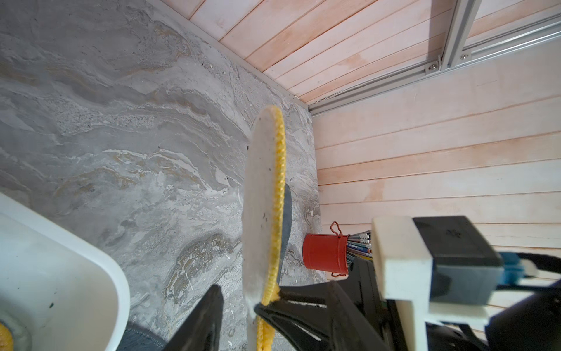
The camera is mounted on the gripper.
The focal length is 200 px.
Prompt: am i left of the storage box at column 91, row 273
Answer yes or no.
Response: no

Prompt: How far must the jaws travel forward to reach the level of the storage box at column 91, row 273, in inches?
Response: 1.7 in more.

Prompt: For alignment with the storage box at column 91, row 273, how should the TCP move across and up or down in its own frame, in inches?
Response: Go 5.6 in to the left and 1.6 in down.

